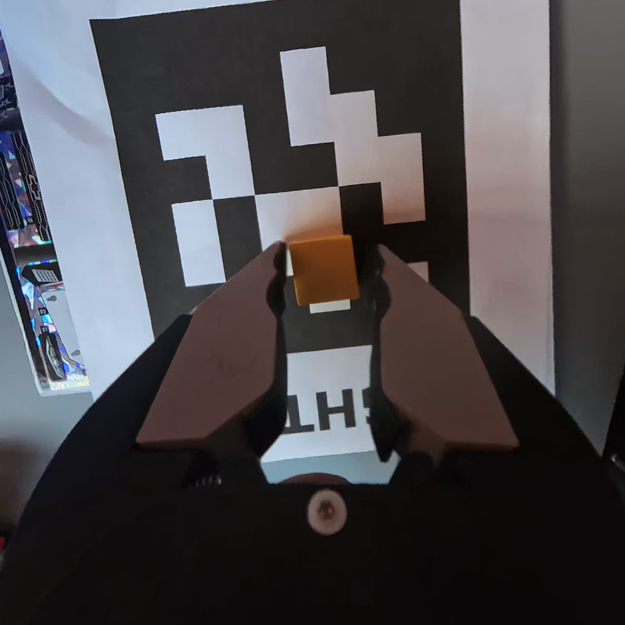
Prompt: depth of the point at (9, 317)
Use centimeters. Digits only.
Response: 16.9

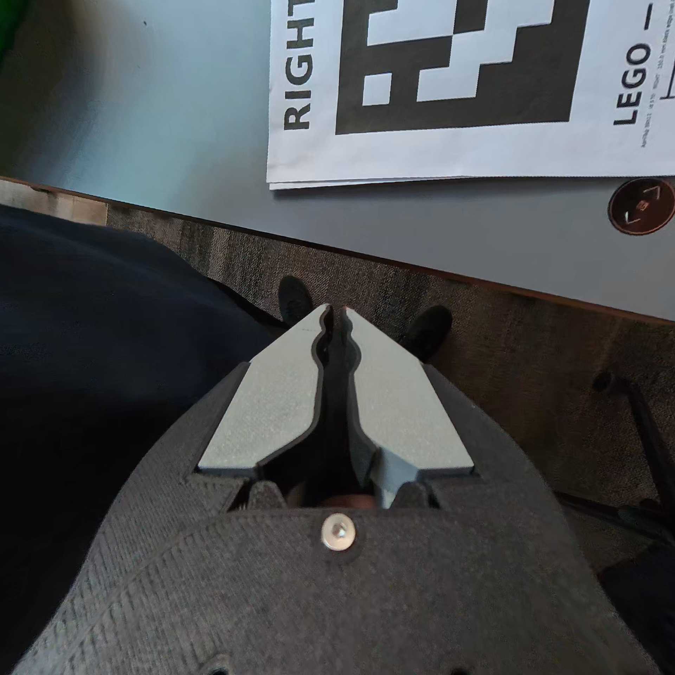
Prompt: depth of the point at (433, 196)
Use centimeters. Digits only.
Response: 20.2

